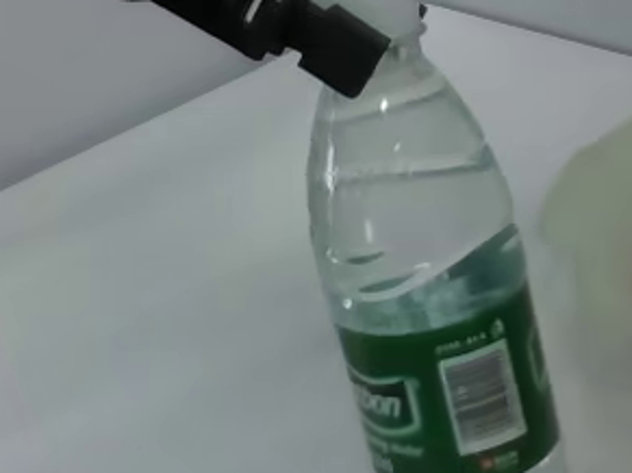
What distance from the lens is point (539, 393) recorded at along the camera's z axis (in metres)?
0.40

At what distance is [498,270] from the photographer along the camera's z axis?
1.231 ft

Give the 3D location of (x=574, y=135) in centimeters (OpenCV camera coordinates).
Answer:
(13.3, -5.2, 68.3)

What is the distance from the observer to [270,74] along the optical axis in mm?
912

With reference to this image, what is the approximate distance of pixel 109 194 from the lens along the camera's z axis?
80.6 cm

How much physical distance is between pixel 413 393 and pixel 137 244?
0.37 metres

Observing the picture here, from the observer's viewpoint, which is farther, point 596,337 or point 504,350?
point 596,337

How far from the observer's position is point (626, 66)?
0.74 metres

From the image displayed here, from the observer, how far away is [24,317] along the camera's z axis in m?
0.69

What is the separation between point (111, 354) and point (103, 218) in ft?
0.55

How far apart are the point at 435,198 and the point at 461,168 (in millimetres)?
11

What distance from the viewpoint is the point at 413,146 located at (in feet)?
1.20

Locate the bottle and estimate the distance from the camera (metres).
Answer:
[439, 348], 0.378 metres

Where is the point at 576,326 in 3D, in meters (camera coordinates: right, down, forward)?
(0.104, 0.036, 0.529)

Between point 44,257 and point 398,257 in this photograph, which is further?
point 44,257

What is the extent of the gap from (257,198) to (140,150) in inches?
5.96

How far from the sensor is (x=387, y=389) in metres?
0.39

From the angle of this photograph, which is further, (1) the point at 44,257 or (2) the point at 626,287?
(1) the point at 44,257
